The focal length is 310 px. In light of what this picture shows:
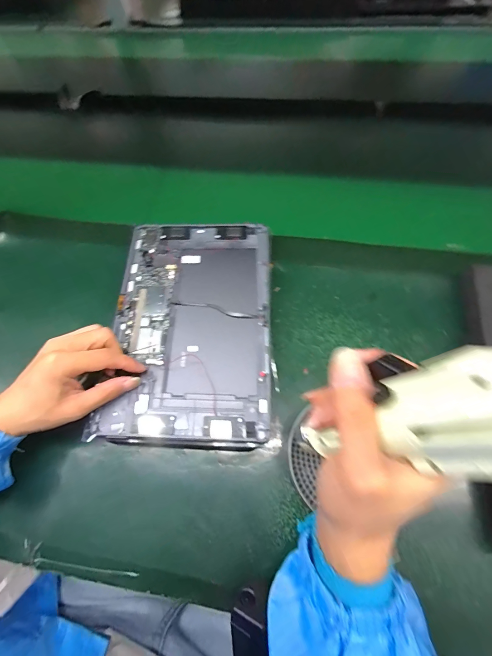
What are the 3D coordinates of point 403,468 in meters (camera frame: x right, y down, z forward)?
(0.074, 0.067, 0.156)

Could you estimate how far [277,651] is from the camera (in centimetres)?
18.8

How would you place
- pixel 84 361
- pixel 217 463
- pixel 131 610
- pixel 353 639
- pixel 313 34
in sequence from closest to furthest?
1. pixel 353 639
2. pixel 84 361
3. pixel 217 463
4. pixel 131 610
5. pixel 313 34

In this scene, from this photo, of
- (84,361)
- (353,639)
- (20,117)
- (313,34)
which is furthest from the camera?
(313,34)

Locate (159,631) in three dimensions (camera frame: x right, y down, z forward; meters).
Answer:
(-0.103, 0.353, 0.361)

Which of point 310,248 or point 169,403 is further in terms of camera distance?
point 310,248

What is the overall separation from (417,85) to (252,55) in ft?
1.448

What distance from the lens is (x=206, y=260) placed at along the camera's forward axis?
0.372 m

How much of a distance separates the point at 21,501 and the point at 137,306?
215 millimetres

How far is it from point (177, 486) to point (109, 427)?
85 millimetres

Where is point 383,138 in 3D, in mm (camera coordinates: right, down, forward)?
(253, -354, 590)

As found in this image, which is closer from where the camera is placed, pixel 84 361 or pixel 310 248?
pixel 84 361

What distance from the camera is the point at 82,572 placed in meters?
0.263

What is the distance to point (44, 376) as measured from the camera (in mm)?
251

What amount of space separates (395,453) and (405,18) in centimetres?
103.4

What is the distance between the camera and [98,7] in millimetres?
873

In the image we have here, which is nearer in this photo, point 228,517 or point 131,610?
point 228,517

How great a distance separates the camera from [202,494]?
28.7 centimetres

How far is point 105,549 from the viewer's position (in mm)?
268

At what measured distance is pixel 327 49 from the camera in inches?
29.34

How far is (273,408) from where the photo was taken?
0.300 m

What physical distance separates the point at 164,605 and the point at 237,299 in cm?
39.7

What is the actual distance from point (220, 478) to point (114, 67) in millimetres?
929
